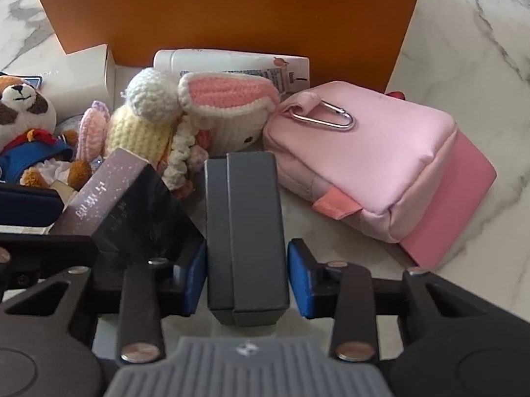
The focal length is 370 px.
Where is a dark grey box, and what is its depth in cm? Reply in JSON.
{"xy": [242, 222], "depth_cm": 14.5}
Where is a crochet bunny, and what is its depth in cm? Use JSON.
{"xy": [176, 120], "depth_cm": 19.9}
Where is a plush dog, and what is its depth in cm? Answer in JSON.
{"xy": [10, 123], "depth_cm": 20.1}
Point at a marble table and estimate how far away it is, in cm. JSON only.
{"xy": [523, 123], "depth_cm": 26.9}
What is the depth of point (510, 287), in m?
0.200
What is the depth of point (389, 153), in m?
0.193
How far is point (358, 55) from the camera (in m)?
0.241
